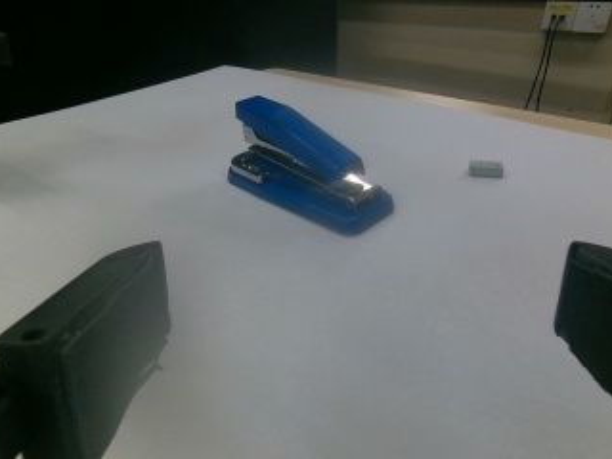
object width the stapler near (297, 169): 6 centimeters
